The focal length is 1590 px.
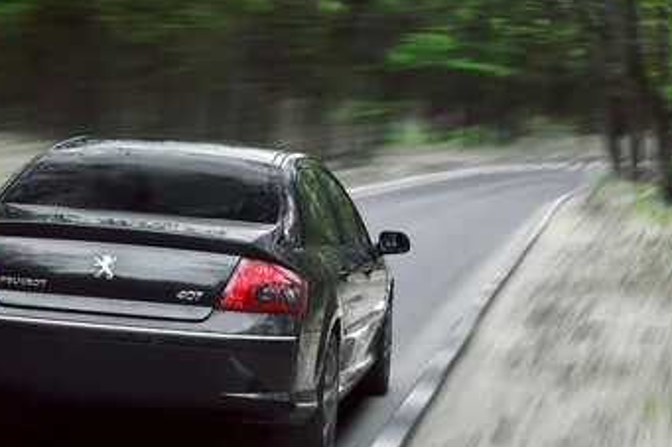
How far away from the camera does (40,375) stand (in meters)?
6.79

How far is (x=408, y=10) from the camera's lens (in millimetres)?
62101

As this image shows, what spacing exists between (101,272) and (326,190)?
2.62m

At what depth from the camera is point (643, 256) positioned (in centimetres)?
2296

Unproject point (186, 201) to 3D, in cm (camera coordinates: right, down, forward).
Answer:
(-71, -10, 750)

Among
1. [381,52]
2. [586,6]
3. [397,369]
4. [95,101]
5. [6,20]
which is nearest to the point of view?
[397,369]

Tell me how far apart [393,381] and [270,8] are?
1020 inches

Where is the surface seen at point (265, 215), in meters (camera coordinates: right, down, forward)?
(-0.34, -0.04, 7.55)

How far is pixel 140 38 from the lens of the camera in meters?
31.7

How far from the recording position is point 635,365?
11731mm

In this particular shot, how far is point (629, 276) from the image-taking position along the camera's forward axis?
64.7ft

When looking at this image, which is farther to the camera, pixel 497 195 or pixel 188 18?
pixel 497 195

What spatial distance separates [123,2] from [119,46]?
1.93m

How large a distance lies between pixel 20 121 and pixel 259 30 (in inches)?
345

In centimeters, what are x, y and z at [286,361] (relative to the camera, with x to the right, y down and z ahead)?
(-22, 61, 703)

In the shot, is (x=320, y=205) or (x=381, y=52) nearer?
(x=320, y=205)

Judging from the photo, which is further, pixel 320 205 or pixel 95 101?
pixel 95 101

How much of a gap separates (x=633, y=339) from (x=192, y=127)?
3075cm

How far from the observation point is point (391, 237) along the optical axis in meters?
9.94

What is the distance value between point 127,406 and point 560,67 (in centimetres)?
7070

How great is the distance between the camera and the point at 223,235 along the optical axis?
7.06m

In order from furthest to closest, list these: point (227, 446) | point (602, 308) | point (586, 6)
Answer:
1. point (586, 6)
2. point (602, 308)
3. point (227, 446)

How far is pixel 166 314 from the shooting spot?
6.83 meters
